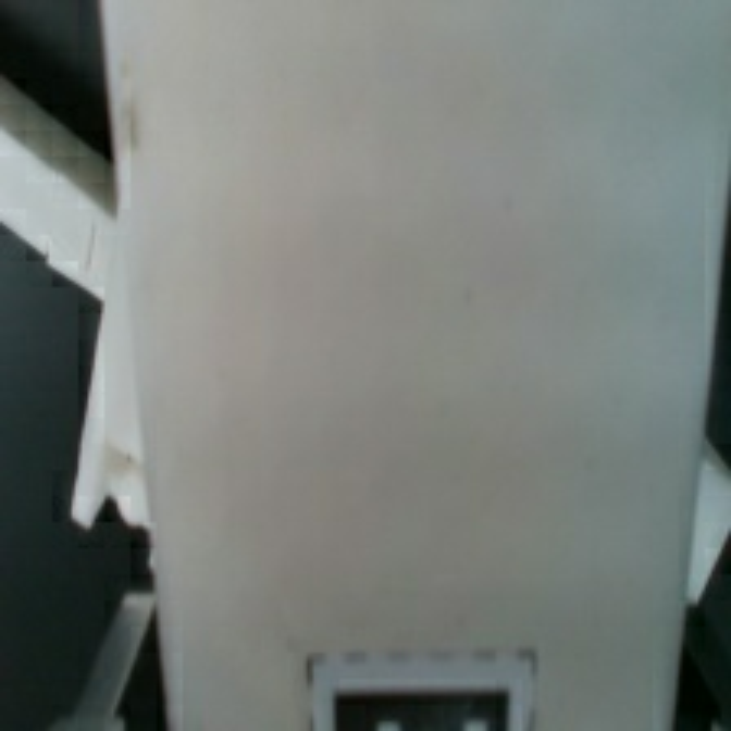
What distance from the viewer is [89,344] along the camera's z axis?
23.6 cm

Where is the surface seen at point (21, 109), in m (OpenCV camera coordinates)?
(-0.142, -0.057, 0.209)

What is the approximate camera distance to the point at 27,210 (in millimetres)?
207

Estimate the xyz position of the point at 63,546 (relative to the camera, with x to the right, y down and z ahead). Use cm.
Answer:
(-15.3, 5.3, 25.8)

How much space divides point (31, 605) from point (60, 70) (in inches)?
6.12

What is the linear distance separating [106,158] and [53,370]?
0.211ft

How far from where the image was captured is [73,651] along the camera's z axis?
271mm

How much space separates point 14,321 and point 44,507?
54 mm

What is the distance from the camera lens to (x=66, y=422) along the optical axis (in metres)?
0.244

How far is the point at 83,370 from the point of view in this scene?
238 mm

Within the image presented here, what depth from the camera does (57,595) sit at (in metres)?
0.265

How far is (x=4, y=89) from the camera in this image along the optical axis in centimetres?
20.9

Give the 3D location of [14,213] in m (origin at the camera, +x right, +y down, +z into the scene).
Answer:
(-0.143, -0.033, 0.207)

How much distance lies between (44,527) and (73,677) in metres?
0.052

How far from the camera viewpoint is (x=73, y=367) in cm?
23.8

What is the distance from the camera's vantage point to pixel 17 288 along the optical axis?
231 mm
